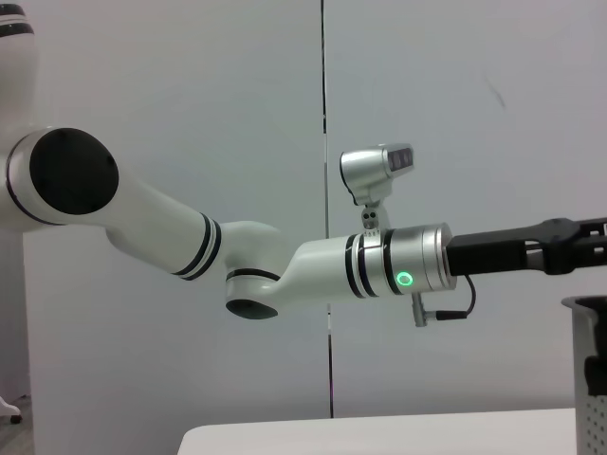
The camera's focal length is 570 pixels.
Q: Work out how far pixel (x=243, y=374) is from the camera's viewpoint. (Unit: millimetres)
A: Roughly 757 millimetres.
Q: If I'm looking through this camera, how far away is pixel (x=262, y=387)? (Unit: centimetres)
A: Depth: 75.9 centimetres.
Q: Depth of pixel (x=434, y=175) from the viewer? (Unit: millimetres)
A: About 750 millimetres from the camera.
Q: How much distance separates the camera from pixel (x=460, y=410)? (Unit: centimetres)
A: Looks like 78.0 centimetres.
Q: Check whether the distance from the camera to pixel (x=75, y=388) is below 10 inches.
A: no
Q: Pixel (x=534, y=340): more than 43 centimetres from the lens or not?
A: yes
